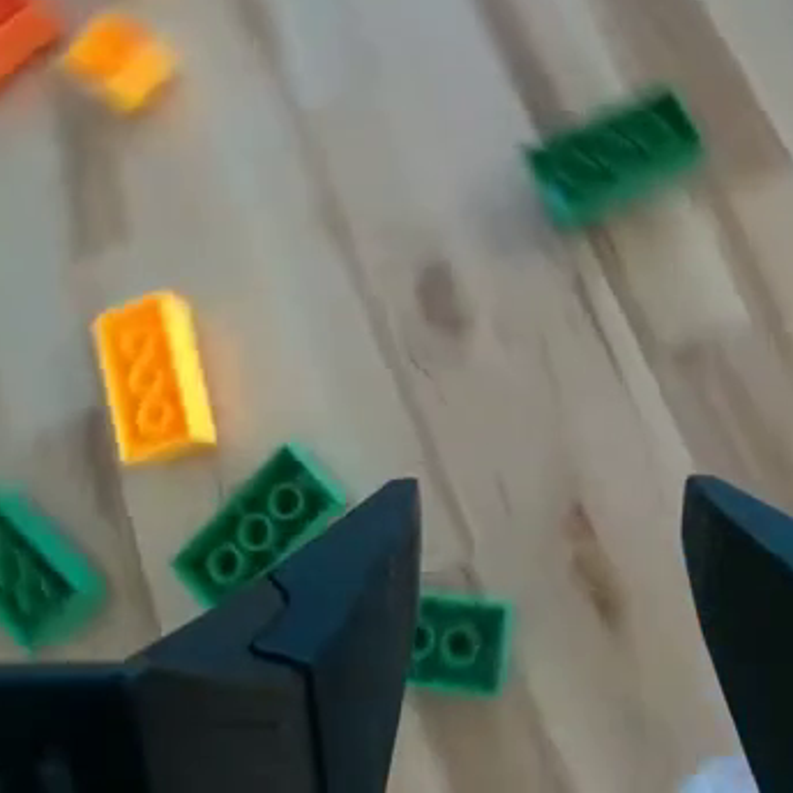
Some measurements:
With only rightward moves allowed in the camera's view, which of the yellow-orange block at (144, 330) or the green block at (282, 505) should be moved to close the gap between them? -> the yellow-orange block
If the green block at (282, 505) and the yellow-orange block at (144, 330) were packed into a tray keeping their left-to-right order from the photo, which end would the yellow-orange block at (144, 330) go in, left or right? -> left
